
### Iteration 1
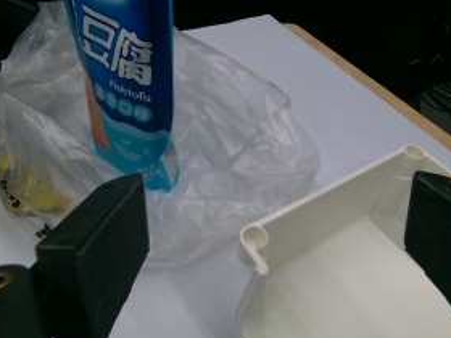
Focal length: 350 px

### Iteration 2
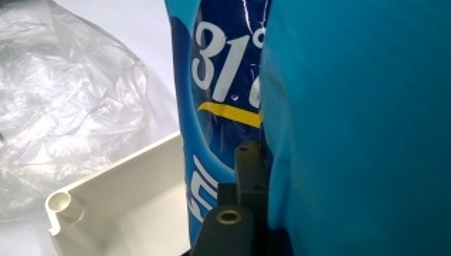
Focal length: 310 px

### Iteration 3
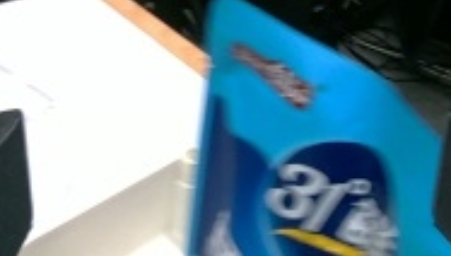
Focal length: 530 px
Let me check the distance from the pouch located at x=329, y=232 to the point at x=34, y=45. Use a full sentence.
The actual distance between the pouch located at x=329, y=232 and the point at x=34, y=45 is close to 51.2 cm.
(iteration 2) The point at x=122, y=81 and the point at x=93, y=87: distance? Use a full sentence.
The straight-line distance between the point at x=122, y=81 and the point at x=93, y=87 is 9.9 cm.
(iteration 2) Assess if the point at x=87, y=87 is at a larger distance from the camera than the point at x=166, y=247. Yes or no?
Yes
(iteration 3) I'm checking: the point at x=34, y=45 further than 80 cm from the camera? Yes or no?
No
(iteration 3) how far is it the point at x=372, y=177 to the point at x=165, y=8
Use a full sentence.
As the crow flies, the point at x=372, y=177 to the point at x=165, y=8 is 163.1 cm.
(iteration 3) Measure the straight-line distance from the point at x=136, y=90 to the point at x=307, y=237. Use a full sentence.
The point at x=136, y=90 and the point at x=307, y=237 sit about 39.7 cm from each other.
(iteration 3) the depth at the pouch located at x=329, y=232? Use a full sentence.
The distance from the camera to the pouch located at x=329, y=232 is 21.2 cm.
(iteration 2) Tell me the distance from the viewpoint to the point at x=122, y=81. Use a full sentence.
Along the camera's viewing axis, the point at x=122, y=81 is 33.2 cm out.
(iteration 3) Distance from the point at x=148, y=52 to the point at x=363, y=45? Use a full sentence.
The Euclidean distance from the point at x=363, y=45 to the point at x=148, y=52 measures 157.9 cm.
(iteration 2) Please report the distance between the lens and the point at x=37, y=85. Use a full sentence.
The depth of the point at x=37, y=85 is 41.1 cm.
